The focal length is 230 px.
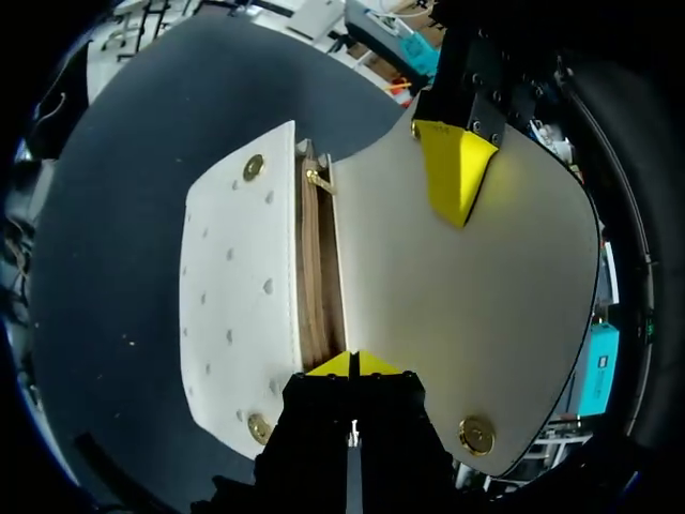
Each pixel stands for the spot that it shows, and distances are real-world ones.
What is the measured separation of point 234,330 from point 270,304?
0.03m

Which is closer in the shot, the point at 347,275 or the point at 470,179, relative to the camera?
the point at 470,179

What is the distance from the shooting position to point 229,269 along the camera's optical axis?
0.399ft

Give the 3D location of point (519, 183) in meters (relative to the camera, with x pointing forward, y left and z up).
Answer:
(0.062, -0.060, 0.030)

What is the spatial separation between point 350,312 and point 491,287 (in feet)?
0.25

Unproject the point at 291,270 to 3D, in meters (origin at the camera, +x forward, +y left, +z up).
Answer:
(0.103, 0.029, -0.002)

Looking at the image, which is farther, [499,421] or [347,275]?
[347,275]

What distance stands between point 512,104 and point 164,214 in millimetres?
268

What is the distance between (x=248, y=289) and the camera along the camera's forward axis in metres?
0.11

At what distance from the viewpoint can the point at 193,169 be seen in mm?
183

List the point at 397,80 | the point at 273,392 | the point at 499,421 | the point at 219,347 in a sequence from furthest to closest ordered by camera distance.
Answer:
the point at 397,80 → the point at 219,347 → the point at 273,392 → the point at 499,421

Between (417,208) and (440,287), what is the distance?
0.04m

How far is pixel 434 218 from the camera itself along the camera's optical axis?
0.321 feet

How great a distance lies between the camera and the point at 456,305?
0.09 m

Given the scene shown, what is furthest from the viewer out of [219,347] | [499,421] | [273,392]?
[219,347]

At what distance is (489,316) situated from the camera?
7.8 cm

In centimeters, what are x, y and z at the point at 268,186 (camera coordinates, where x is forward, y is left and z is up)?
(11.7, 4.9, 4.5)

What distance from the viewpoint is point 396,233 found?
11.6cm

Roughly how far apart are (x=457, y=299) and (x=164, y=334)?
0.23 meters

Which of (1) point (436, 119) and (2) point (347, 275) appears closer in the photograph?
(1) point (436, 119)

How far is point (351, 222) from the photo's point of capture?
132 mm

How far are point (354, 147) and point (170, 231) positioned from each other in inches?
12.76

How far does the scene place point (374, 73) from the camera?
2086 mm
